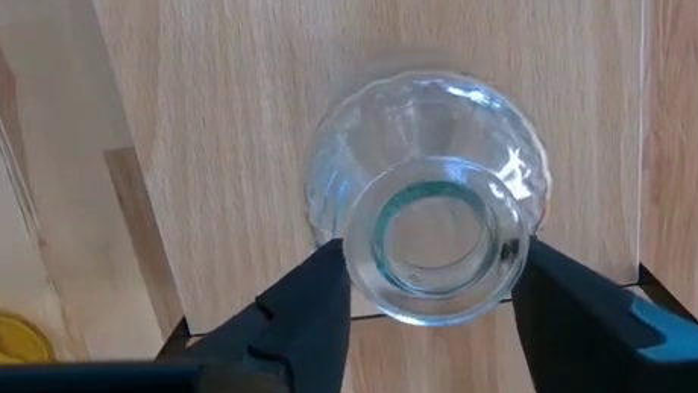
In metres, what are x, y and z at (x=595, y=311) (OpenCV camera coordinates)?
(0.035, 0.016, 0.069)

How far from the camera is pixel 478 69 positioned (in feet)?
0.58

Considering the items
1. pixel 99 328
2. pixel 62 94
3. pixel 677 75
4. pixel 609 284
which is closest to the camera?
pixel 609 284

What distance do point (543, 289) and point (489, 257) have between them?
12mm

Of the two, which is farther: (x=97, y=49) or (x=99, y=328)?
(x=99, y=328)

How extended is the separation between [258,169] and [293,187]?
0.050ft

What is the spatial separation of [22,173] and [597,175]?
0.27 meters

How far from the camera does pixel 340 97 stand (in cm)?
18.5

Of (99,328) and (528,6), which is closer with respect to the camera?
(528,6)

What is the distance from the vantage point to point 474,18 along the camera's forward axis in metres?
0.17

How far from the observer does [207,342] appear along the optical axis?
6.6cm

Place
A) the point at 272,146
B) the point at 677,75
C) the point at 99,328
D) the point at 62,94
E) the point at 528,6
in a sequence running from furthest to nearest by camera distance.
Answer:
the point at 99,328
the point at 62,94
the point at 677,75
the point at 272,146
the point at 528,6

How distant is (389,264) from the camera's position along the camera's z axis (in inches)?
3.63

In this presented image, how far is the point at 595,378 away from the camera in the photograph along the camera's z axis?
0.07 m

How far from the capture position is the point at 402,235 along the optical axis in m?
0.09

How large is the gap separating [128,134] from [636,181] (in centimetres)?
22.7

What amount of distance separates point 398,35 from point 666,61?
133mm

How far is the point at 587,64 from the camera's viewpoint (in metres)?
0.17

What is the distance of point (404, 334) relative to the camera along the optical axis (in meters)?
0.27

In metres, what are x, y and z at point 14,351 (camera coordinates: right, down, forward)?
(-0.180, 0.083, 0.284)

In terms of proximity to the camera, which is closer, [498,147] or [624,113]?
[498,147]

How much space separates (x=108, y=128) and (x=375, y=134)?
179 mm

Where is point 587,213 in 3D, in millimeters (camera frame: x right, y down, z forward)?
(96, 7, 193)
